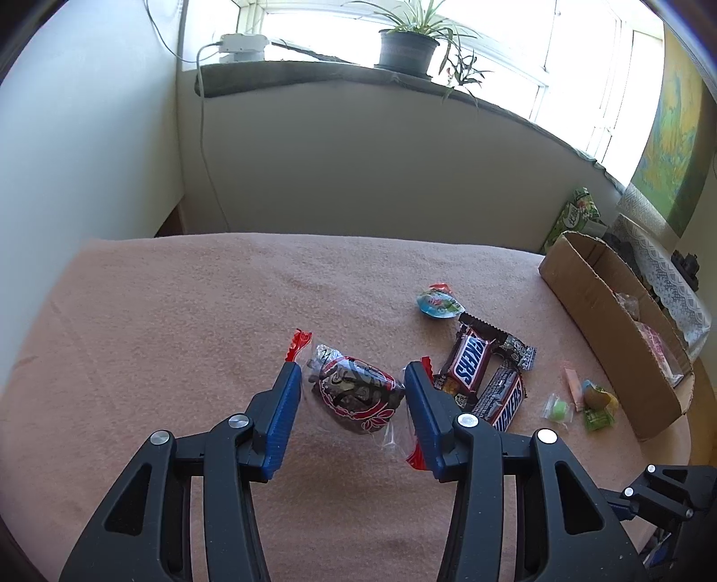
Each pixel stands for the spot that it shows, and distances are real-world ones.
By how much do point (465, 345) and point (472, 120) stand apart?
621 mm

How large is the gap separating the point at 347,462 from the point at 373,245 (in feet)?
0.657

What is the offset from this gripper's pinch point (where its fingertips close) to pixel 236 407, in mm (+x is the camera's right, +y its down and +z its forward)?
(-68, 30, 11)

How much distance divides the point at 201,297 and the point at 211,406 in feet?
0.302

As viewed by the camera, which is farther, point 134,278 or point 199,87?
point 199,87

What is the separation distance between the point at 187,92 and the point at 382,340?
2.078 ft

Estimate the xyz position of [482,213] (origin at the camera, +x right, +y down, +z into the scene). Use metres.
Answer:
(0.387, -0.251, 0.734)

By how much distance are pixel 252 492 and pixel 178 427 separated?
0.057m

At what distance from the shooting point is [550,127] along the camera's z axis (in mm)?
1174

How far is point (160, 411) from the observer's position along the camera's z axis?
126mm

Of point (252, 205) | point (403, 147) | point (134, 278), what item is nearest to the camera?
point (134, 278)

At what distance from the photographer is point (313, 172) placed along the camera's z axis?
0.582 m

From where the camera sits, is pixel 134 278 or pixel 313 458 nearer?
pixel 313 458

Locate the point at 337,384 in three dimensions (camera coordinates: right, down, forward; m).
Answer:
(-0.007, 0.037, 0.114)

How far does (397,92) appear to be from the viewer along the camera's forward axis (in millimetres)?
470

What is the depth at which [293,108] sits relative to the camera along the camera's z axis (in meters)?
0.469

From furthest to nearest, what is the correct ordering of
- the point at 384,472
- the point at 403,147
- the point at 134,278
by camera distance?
the point at 403,147 > the point at 134,278 > the point at 384,472

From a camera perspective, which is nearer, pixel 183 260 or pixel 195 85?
pixel 183 260

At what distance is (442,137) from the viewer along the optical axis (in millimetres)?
556

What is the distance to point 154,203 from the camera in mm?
428

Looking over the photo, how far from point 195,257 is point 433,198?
623mm

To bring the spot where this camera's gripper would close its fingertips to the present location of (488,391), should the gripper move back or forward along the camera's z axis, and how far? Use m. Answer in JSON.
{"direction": "forward", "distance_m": 0.023}

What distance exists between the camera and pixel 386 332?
198mm

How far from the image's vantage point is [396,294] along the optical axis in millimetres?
227

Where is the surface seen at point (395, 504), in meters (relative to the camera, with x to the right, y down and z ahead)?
(0.022, 0.110, 0.115)

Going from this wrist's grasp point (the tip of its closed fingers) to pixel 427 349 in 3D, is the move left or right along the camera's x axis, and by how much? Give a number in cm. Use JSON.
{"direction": "right", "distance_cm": 5.4}

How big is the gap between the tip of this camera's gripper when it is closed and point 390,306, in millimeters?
94
